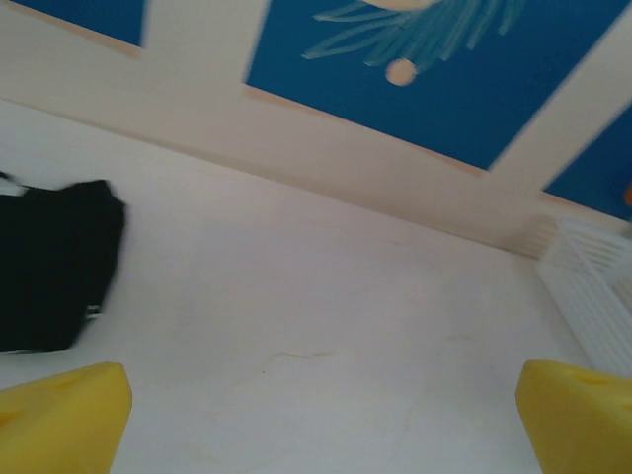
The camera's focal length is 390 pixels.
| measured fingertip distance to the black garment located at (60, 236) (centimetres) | 33 |
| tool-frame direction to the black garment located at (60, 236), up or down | down |
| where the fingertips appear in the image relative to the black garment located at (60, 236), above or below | below |
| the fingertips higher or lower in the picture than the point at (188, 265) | lower |
